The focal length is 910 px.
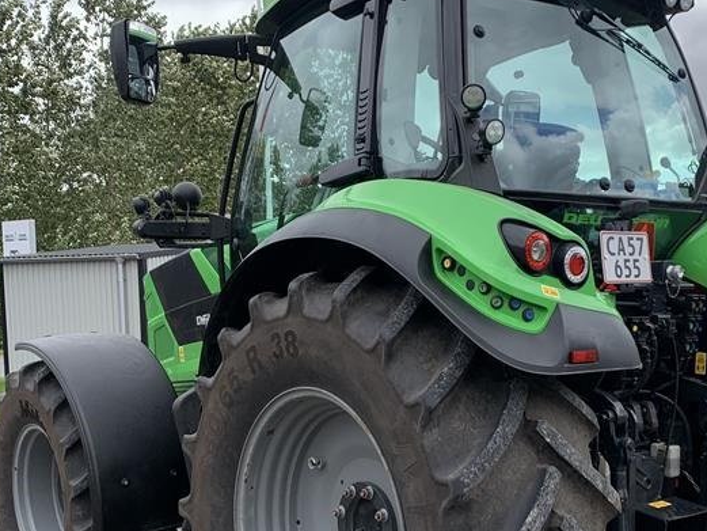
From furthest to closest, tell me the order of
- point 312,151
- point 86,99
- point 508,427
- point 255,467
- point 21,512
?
point 86,99 > point 21,512 > point 312,151 > point 255,467 > point 508,427

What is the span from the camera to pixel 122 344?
159 inches

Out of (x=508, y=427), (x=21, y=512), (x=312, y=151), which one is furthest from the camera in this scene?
(x=21, y=512)

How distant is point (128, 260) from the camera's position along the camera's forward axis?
1418 centimetres

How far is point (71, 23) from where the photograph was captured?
29254 millimetres

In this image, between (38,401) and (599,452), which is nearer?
(599,452)

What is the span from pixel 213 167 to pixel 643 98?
17.3 m

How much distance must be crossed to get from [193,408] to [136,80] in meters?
1.27

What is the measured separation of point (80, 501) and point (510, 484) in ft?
7.14

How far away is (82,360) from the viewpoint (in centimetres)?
387

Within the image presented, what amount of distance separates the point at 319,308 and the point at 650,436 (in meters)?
1.21

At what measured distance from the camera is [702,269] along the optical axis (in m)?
3.13

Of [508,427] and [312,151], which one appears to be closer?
[508,427]

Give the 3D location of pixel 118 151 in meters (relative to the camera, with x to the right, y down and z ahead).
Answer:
(-6.51, -3.13, 26.50)

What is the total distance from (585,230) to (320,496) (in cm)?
121

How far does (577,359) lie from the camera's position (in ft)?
6.92

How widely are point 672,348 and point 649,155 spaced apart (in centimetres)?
71

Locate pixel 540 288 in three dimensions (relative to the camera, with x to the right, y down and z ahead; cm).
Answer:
(45, 6, 218)

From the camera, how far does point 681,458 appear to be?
9.73ft

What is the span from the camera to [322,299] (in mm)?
2495

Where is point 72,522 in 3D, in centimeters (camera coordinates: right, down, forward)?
(-112, 103, 367)

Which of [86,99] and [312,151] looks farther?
[86,99]

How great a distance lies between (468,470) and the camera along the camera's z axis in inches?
82.2
